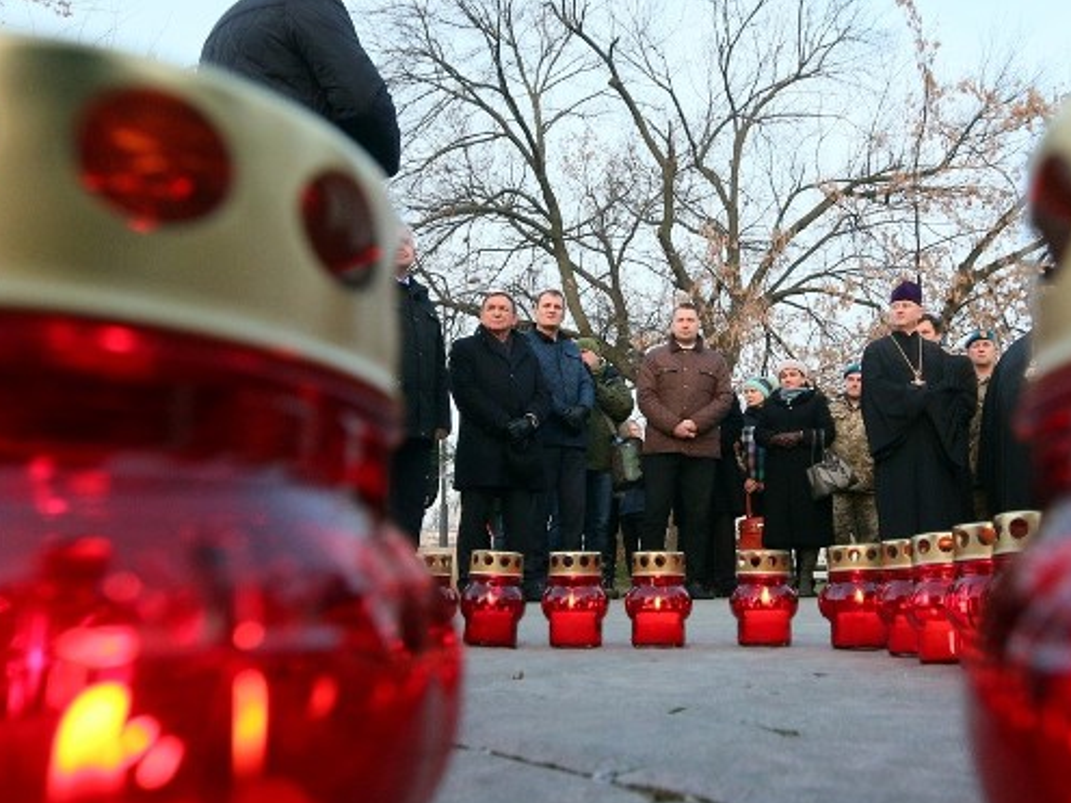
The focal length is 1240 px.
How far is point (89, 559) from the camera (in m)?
0.35
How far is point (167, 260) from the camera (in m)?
0.35
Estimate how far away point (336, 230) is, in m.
0.38
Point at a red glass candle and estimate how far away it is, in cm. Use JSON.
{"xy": [970, 583], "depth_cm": 106.4}
